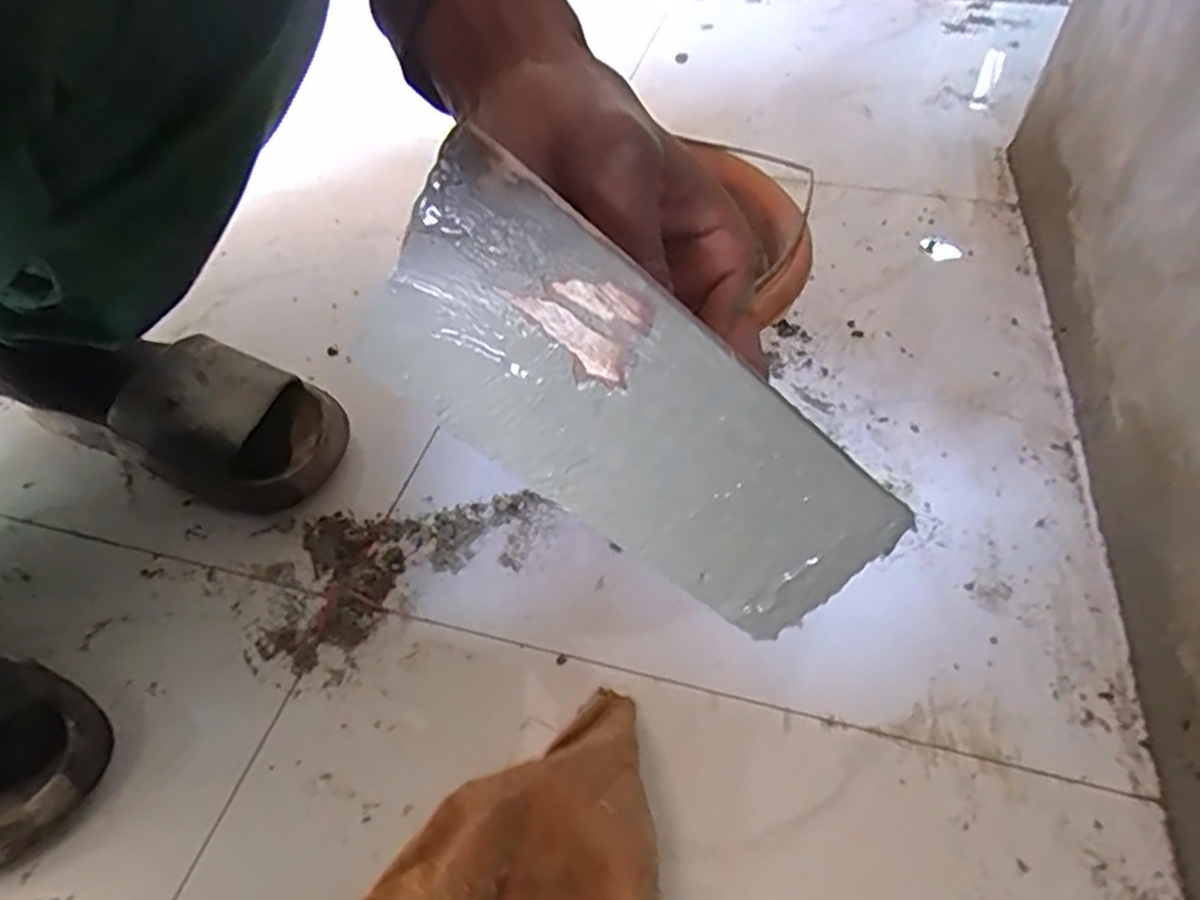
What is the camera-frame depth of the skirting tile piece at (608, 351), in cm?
20.5
